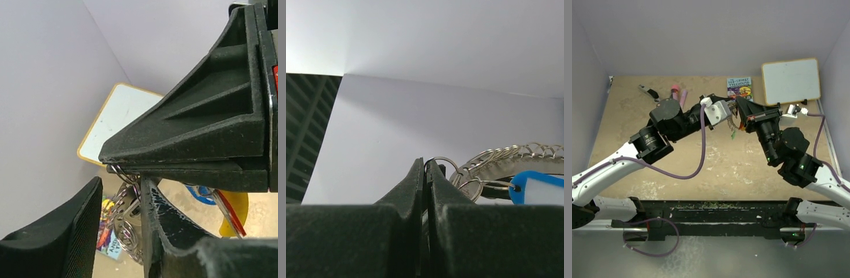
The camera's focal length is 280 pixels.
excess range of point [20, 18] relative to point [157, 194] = 53.1 cm
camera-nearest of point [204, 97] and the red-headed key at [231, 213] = point [204, 97]
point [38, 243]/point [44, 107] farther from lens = point [44, 107]
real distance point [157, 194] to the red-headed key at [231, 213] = 8.0 cm
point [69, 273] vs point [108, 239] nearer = point [69, 273]
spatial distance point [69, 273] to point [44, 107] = 68.7 cm
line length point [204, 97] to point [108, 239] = 56.7 cm
